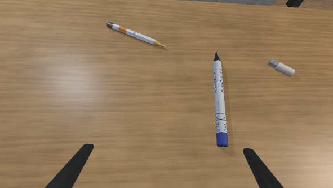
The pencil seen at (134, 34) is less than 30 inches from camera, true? Yes.
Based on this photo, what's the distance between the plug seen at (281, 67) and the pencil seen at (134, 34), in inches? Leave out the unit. 9.4
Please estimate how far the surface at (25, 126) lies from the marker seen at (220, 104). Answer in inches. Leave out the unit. 9.3
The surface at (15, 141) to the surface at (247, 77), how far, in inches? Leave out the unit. 12.2
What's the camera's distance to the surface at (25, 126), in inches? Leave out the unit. 7.8
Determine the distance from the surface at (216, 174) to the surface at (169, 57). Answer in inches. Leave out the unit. 6.9
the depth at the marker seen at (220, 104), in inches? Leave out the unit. 8.5
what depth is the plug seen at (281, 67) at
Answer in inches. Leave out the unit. 10.1
